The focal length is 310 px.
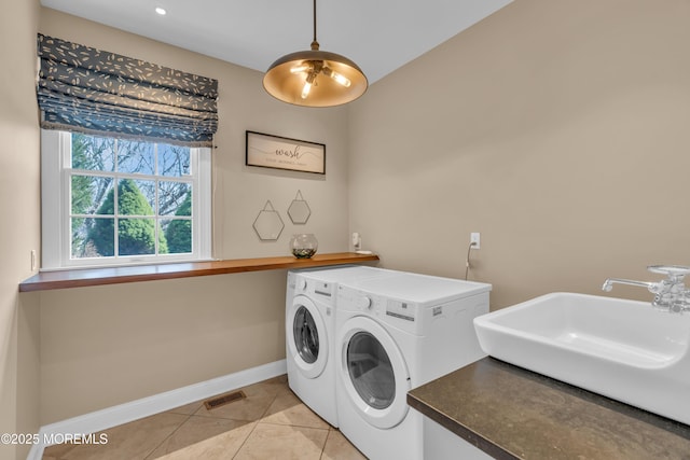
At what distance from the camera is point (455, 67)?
2158 mm

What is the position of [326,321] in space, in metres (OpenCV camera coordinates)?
(-0.12, 0.58, 1.94)

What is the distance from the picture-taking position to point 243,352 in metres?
2.48

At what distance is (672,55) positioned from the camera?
4.31ft

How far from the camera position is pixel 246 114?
2502mm

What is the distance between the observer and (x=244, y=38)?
2.14 m

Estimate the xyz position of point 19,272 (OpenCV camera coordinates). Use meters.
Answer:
(-1.54, 0.20, 1.46)

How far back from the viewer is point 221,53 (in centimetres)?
232

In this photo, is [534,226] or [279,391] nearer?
[534,226]

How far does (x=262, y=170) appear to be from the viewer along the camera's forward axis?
259 centimetres

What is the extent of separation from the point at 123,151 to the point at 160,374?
61.8 inches

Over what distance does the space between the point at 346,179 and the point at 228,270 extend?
1.56 metres

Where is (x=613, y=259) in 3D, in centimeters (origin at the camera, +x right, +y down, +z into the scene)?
(128, 14, 147)

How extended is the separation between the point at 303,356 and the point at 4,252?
65.9 inches

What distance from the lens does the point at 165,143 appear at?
2205 millimetres

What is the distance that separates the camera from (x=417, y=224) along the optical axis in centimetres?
243

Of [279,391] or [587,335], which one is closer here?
[587,335]

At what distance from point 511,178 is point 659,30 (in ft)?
2.76

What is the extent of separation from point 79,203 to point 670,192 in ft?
10.4

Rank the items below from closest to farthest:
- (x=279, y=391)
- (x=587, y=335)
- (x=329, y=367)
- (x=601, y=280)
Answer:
1. (x=587, y=335)
2. (x=601, y=280)
3. (x=329, y=367)
4. (x=279, y=391)

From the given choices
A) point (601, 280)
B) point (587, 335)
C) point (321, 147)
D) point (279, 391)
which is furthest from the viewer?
point (321, 147)

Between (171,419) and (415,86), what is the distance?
2958 mm

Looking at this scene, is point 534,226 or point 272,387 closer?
point 534,226
